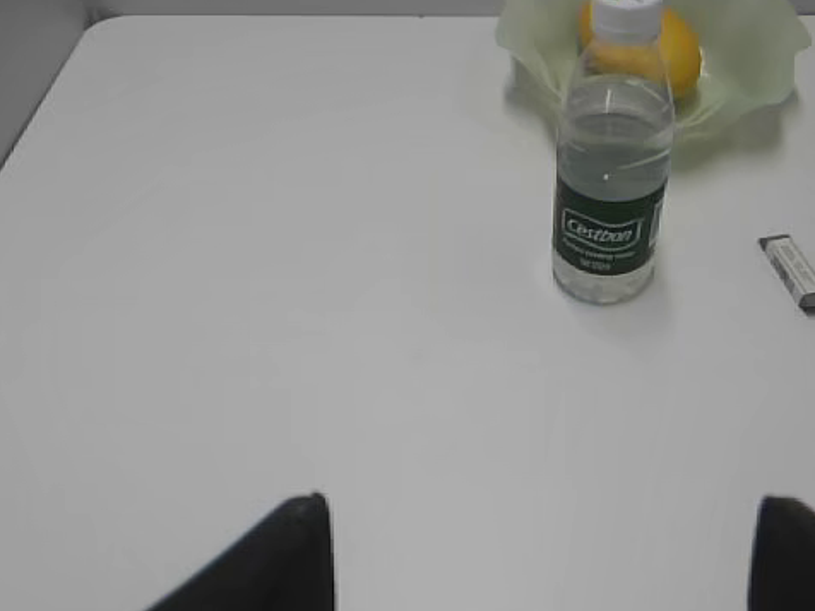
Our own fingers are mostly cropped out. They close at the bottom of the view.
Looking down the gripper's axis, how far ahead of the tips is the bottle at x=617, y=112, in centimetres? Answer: 31
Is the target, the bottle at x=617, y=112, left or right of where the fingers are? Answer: right
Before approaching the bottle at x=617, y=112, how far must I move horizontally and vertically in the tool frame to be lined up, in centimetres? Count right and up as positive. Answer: (4, 3)
